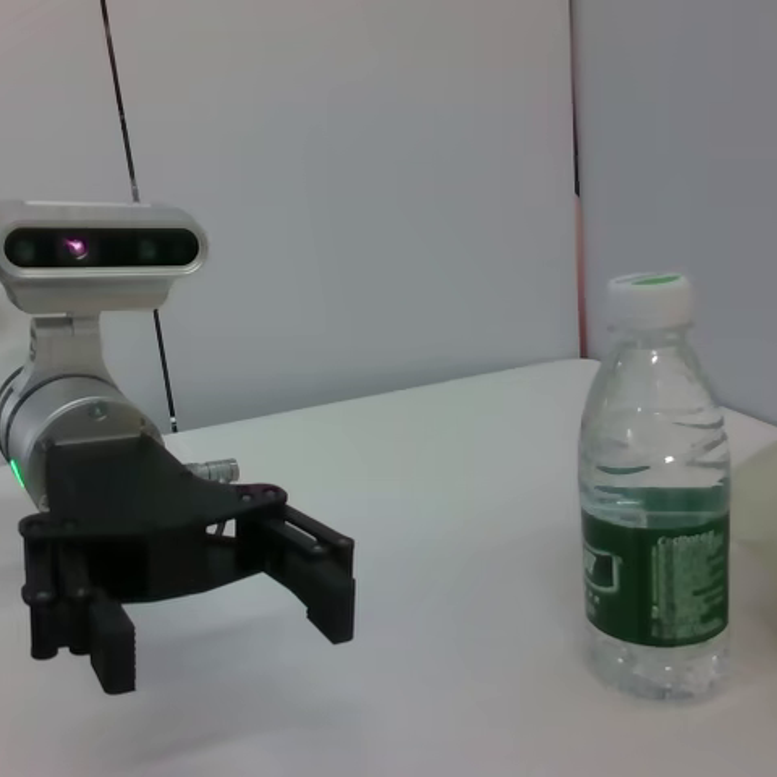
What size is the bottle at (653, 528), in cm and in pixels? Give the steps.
Physical size ≈ 18.0 cm
Edges: (653, 275), (653, 698)
Size in pixels = 698 - 275 = 423 px
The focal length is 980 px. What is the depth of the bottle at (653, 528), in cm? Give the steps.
Distance = focal length · physical size / size in pixels = 980 · 18.0 / 423 = 41.7 cm
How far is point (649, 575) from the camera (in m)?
0.402
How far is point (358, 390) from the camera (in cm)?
94.7
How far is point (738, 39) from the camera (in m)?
0.693
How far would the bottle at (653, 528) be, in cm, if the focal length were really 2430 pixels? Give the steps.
Distance = focal length · physical size / size in pixels = 2430 · 18.0 / 423 = 103.4 cm
